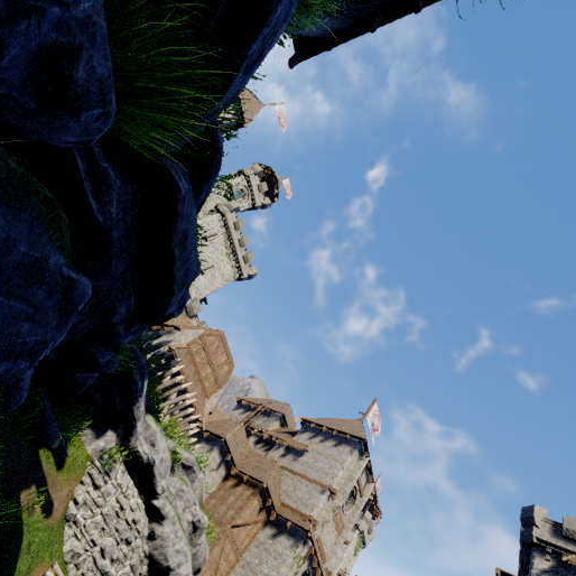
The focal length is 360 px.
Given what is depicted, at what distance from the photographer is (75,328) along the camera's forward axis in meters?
5.57

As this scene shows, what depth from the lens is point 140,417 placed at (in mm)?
10774

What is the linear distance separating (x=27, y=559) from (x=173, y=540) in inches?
232

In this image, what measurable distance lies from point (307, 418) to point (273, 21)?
34.4m

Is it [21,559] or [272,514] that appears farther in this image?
[272,514]

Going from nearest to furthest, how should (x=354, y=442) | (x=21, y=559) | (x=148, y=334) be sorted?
(x=21, y=559) < (x=148, y=334) < (x=354, y=442)

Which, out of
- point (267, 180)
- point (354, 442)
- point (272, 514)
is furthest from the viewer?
point (267, 180)

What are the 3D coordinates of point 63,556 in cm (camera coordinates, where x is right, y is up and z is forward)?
(-608, -726, 919)

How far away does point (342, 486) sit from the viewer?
28.0m

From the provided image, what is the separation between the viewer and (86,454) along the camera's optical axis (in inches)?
394

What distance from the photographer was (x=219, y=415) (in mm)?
29838

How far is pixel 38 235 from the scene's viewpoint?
216cm

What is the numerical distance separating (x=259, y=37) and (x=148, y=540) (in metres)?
14.6

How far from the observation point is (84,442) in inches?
392

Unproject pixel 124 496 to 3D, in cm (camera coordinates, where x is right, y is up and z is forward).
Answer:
(-512, -656, 1079)

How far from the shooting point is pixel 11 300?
82.1 inches

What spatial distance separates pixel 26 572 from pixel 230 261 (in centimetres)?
4643

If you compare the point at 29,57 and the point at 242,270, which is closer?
the point at 29,57

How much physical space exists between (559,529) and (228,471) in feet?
88.7

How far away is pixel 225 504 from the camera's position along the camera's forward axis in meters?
23.8

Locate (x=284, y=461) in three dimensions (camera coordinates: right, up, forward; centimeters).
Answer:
(-39, -1506, 3031)

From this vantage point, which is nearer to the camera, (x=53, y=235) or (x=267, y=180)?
(x=53, y=235)

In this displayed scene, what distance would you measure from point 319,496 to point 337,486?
200 cm
